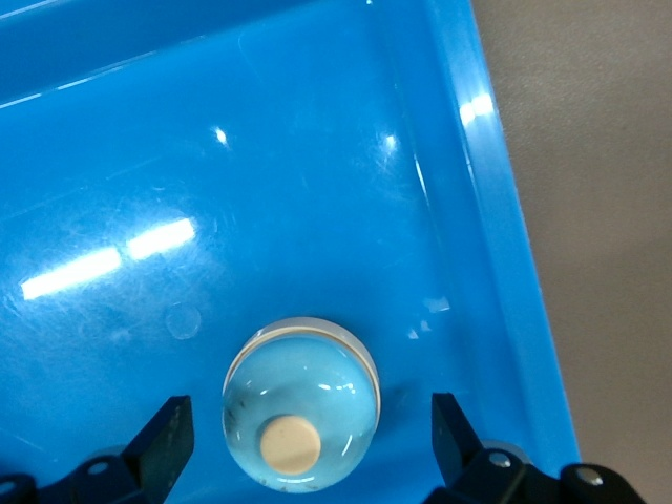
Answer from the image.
Seen from the camera, point 282,33 lies at a depth of 16.0 cm.
Ranking point 531,308 and point 293,16 by depth, the farther comes out as point 293,16.
Taking depth into account, point 422,342 and point 249,49 are 13.8 cm apart.
As far as I can tell, point 64,112 is 16.8 cm from the camera.
From the viewpoint of this photo, point 249,49 is 16.2 cm away.
In camera coordinates, point 422,342 has a depth of 16.9 cm.
